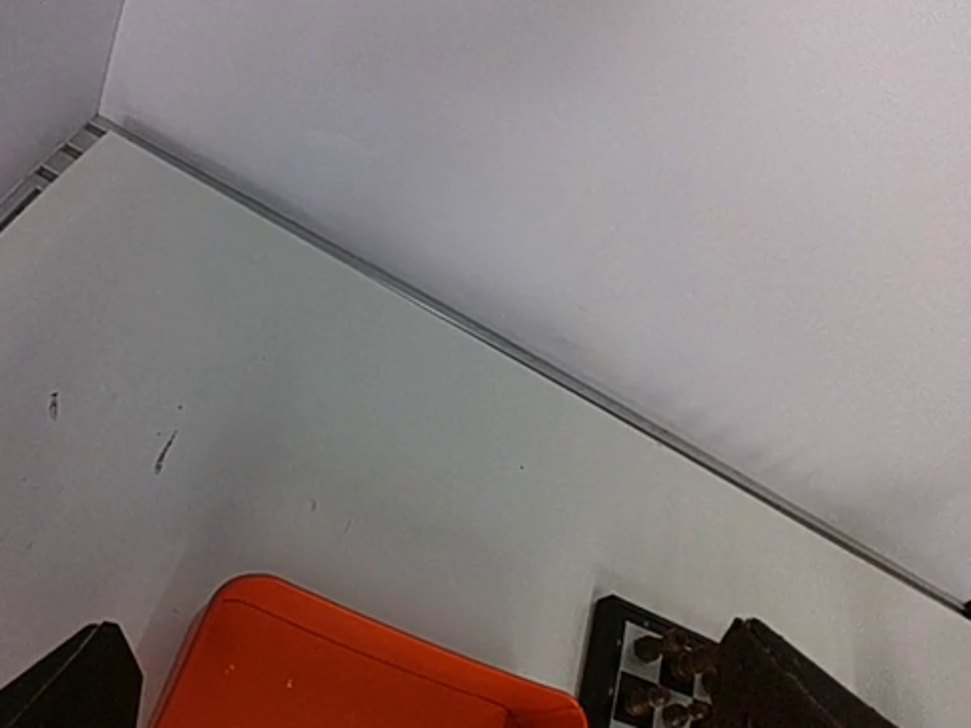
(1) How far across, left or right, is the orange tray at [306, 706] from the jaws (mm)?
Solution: left 55 mm
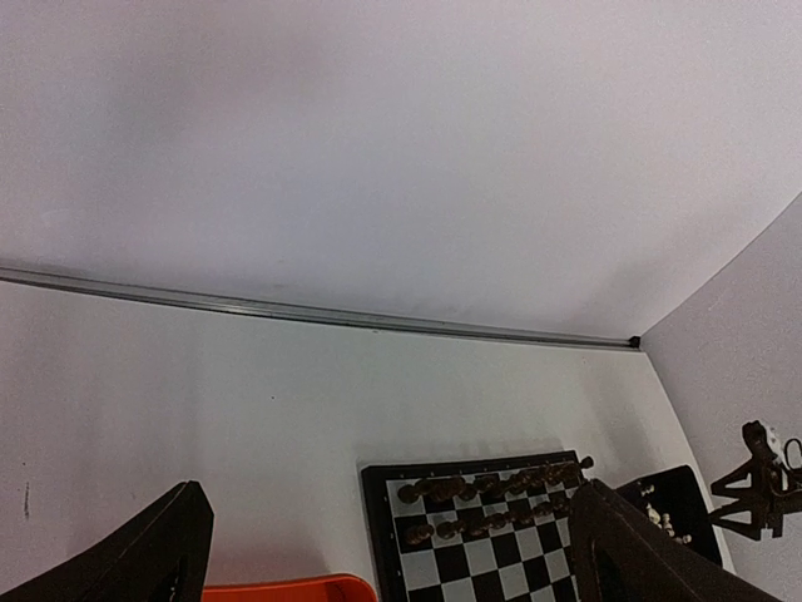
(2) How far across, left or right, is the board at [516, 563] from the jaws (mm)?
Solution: right 119 mm
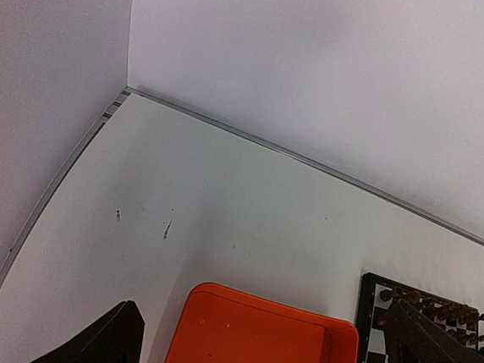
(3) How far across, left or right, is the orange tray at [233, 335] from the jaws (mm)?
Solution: left 32 mm
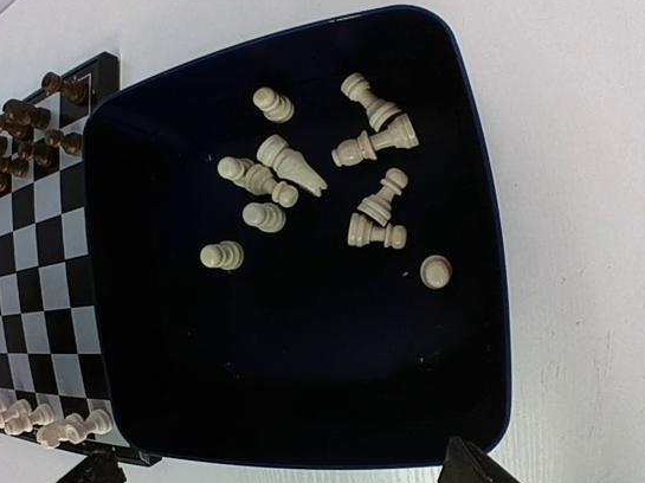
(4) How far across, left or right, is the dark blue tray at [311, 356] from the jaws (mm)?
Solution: right 17 mm
